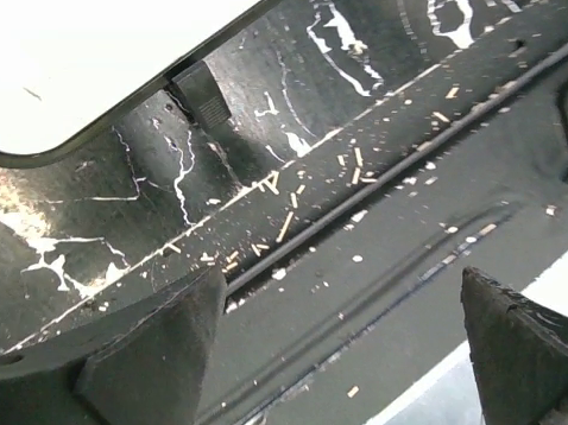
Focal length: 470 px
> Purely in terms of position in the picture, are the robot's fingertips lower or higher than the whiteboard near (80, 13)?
lower
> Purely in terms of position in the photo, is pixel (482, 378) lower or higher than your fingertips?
lower
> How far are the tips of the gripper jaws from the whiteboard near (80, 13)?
0.111 m
